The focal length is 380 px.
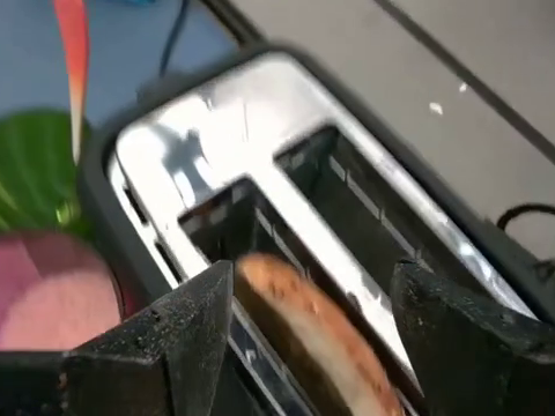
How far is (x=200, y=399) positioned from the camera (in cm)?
7.5

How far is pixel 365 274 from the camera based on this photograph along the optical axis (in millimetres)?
138

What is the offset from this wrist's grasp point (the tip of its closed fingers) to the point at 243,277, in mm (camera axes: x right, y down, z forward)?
(-22, 6, 25)

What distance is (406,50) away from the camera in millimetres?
1393

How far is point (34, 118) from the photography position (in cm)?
23.2

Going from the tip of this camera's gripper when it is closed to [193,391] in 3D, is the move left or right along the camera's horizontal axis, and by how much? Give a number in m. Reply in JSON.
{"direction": "left", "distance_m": 0.025}

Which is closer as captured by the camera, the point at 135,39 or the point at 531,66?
the point at 135,39

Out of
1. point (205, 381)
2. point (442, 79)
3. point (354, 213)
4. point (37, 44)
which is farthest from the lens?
point (442, 79)

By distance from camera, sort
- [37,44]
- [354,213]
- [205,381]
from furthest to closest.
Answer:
1. [37,44]
2. [354,213]
3. [205,381]

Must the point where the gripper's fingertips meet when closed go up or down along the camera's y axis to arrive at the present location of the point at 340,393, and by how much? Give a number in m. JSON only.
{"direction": "down", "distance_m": 0.041}

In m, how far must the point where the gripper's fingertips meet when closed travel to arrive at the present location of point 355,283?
0.034

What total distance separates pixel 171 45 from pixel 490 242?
37.2 centimetres

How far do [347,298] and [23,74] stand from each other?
0.407 m

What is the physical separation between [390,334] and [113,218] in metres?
0.110

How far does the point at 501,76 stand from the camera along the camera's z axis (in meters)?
1.373

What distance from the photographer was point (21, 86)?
14.42 inches

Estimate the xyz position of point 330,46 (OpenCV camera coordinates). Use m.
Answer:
(0.193, -0.594, 1.369)

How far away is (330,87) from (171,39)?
30.1 centimetres

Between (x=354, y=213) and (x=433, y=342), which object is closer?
(x=433, y=342)

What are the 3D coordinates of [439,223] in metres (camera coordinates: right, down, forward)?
(0.064, 0.006, 0.148)

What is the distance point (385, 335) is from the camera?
5.07 inches

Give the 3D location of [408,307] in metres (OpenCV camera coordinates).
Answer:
(0.032, 0.025, 0.092)

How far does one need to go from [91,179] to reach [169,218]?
1.50 inches

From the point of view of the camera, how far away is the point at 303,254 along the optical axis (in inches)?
5.54

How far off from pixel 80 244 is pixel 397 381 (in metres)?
0.176

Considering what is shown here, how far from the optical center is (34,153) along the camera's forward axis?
0.780 ft

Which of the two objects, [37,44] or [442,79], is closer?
[37,44]
